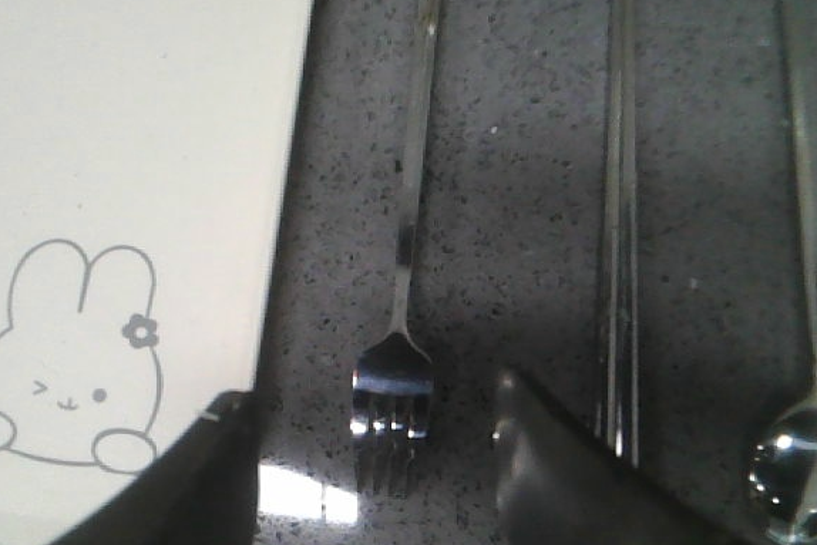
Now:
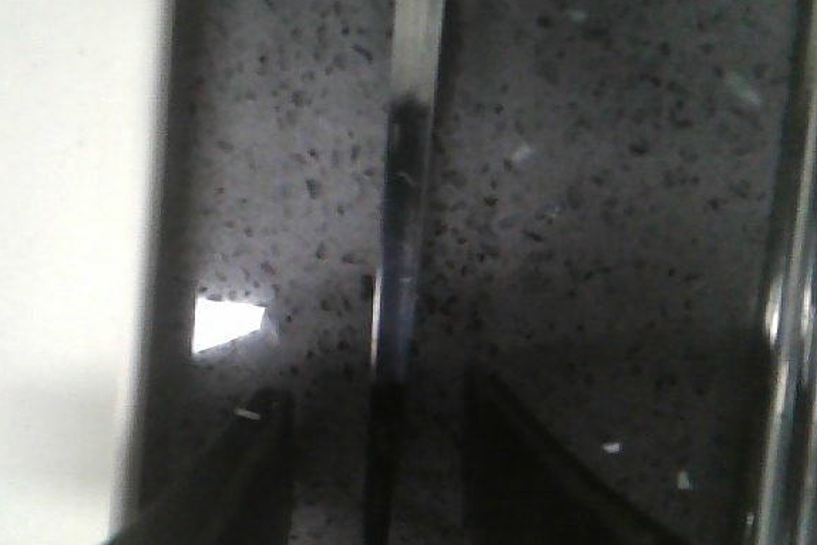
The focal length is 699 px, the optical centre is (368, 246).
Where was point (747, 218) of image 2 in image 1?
[591, 131]
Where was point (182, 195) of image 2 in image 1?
[304, 115]
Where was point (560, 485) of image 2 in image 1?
on the gripper
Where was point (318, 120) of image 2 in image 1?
[375, 80]
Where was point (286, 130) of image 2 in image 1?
[359, 84]
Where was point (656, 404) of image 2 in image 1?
[550, 225]
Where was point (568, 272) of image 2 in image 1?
[502, 156]
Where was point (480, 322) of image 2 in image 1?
[456, 181]
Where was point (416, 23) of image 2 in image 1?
[425, 36]
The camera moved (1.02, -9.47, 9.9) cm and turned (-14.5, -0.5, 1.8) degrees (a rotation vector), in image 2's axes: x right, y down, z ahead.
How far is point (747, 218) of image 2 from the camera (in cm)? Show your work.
Same point in image 1: (591, 131)
Lens distortion: small
Corrected for the turn = (591, 131) rotated by (14.5, 0.5, -1.8) degrees = (609, -72)
Disparity in y = -72 - 218 = -290 px
Pixels from centre = -72 - 246 = -318 px
Depth = (focal length * move down - pixels from centre * move ahead) / disparity = (699 * (-9.47) - (-318) * 9.9) / (-290) = (-6619.53 - (-3148.2)) / (-290) = -3471.33 / (-290) = 12.0 cm
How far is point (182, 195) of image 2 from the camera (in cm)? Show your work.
Same point in image 1: (304, 115)
Lens distortion: small
Corrected for the turn = (304, 115) rotated by (14.5, 0.5, -1.8) degrees = (298, -79)
Disparity in y = -79 - 195 = -274 px
Pixels from centre = -79 - 246 = -325 px
Depth = (focal length * move down - pixels from centre * move ahead) / disparity = (699 * (-9.47) - (-325) * 9.9) / (-274) = (-6619.53 - (-3217.5)) / (-274) = -3402.03 / (-274) = 12.4 cm
